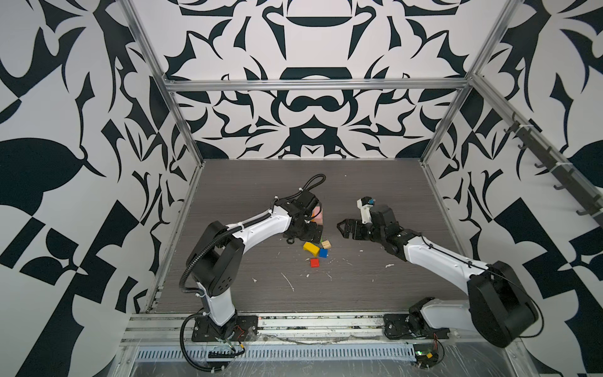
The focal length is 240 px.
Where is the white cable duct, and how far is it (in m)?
(367, 352), 0.715 m
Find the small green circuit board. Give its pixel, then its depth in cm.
(426, 355), 71.4 cm
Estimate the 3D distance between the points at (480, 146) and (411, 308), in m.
0.650
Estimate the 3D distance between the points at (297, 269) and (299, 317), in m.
0.158
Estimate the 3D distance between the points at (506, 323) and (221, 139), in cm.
117.5
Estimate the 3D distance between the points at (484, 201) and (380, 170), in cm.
47.3
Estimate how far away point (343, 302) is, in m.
0.808
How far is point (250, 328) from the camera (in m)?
0.748
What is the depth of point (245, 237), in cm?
50.3
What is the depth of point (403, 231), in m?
0.665
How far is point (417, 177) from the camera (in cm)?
120.3
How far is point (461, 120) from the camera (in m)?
1.010
